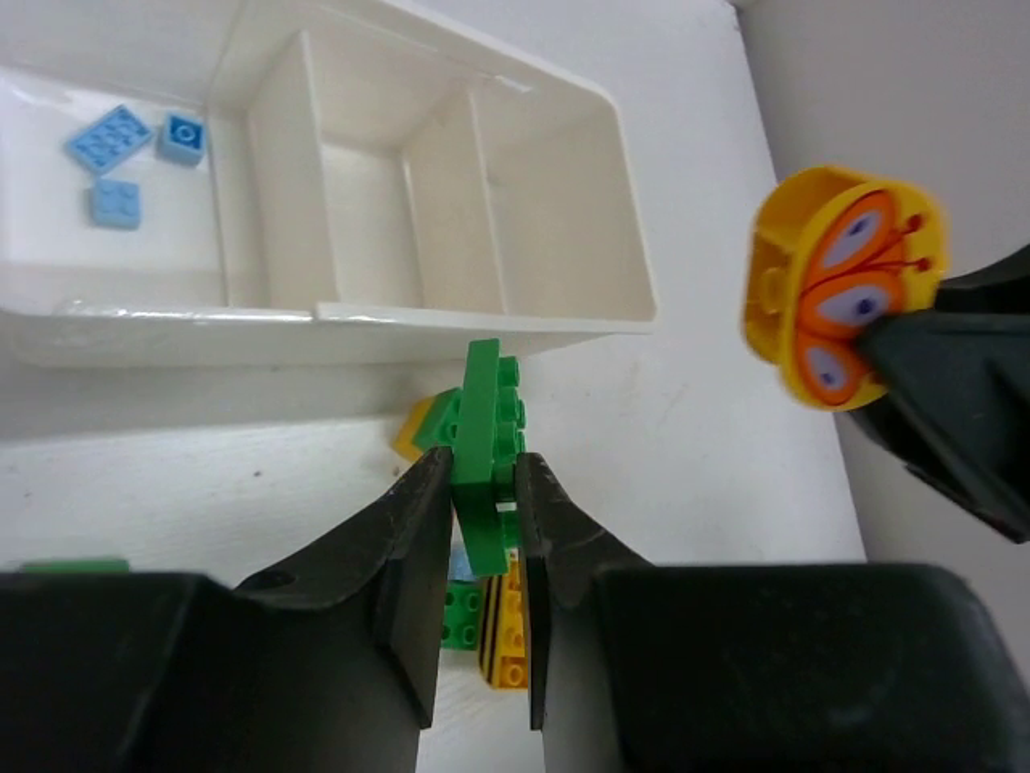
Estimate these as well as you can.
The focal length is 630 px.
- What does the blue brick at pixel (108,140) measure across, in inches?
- Roughly 0.7 inches
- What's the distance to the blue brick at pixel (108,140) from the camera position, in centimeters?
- Roughly 25.9 centimeters
